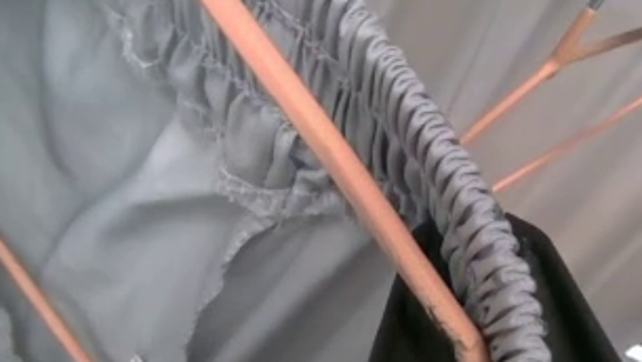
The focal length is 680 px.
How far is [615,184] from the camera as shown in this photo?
105.7cm

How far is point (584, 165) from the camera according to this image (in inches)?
40.80

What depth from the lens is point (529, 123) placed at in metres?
0.994

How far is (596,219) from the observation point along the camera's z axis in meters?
1.116

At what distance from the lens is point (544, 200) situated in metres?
1.101
